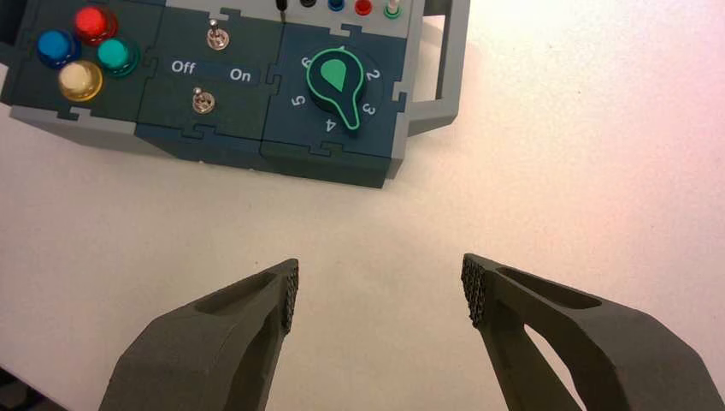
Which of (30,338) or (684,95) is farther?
(684,95)

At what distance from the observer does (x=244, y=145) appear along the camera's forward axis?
0.28m

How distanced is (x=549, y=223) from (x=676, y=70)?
0.22 meters

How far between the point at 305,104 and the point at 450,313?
0.23m

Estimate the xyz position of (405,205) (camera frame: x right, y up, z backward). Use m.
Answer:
(0.048, 0.002, -0.359)

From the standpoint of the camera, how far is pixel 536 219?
1.172ft

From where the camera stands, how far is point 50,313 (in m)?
0.35

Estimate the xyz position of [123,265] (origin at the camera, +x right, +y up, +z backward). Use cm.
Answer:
(-22.8, -5.7, -35.2)

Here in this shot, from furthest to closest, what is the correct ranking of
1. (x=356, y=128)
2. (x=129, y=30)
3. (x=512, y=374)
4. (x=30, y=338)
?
(x=30, y=338) → (x=129, y=30) → (x=356, y=128) → (x=512, y=374)

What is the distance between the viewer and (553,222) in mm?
357

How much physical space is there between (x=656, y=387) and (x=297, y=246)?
0.31m

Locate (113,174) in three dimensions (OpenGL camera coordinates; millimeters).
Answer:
(-246, 34, -364)

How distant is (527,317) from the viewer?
0.10m

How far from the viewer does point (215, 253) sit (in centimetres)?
35.3

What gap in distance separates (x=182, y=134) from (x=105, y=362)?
0.770 ft

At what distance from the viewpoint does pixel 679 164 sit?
0.36 m

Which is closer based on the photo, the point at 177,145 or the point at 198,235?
the point at 177,145

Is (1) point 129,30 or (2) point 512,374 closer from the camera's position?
(2) point 512,374

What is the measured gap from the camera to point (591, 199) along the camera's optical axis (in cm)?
36.0

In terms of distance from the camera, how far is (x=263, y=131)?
0.917ft

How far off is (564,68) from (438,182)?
184 mm

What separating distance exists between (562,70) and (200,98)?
356 millimetres

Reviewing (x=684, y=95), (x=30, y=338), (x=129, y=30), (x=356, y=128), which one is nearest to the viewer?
(x=356, y=128)
